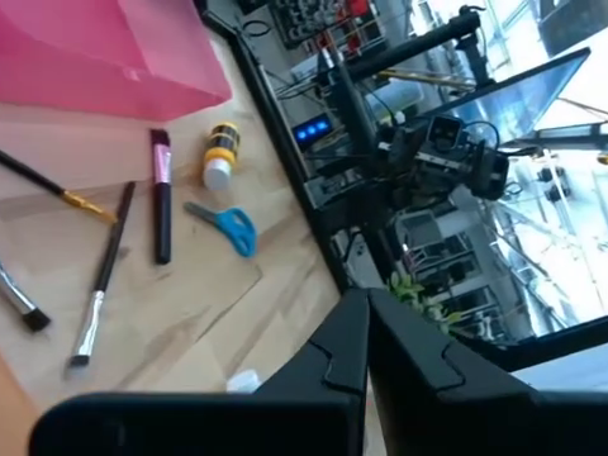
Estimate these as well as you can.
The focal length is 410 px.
Determine how far the end effector tips are from the cap seen at (217, 169). In centimetres, please. No need to be exact.
roughly 33 cm
Which way, and how far, should the hand shift sideways to be centered on the yellow bottle seen at (226, 138)? In centimetres, please. No need to be exact.
12 cm to the left
